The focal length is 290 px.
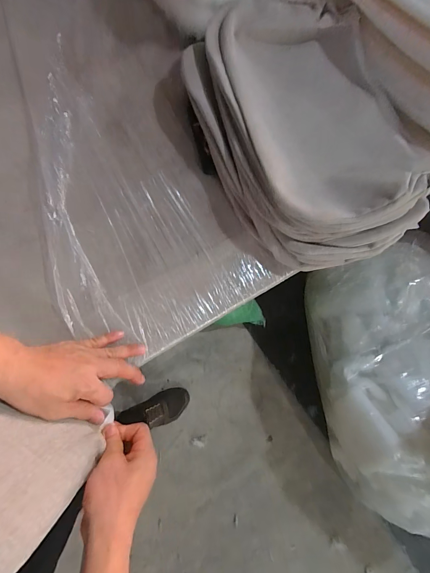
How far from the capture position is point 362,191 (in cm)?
43.0

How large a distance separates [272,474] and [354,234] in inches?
38.32

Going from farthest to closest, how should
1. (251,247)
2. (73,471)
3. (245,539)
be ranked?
(245,539), (251,247), (73,471)

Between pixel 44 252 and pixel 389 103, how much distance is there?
2.035ft

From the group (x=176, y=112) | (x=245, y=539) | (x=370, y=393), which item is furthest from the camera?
(x=245, y=539)

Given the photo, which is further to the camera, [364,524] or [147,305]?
[364,524]

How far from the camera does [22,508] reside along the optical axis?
0.263 metres

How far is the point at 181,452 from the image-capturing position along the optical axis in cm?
109.0

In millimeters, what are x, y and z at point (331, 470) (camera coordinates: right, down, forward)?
(423, 668, 1087)

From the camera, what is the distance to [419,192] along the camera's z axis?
0.413 meters

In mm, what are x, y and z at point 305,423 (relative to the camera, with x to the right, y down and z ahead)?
(348, 529, 1151)

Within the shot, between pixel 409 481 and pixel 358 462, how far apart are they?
13.3 cm

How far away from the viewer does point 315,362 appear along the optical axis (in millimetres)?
1009

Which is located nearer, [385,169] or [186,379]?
[385,169]

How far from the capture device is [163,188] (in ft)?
1.695

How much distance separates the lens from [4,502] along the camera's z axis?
258 mm

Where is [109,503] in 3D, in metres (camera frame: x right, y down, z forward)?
(-0.112, 0.229, 0.311)

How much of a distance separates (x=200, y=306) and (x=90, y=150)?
1.206ft

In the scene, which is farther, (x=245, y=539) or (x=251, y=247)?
(x=245, y=539)

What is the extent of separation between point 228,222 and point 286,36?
331mm

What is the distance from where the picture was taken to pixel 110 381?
43.1 centimetres

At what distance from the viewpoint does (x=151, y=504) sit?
3.391ft

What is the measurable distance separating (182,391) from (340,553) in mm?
724
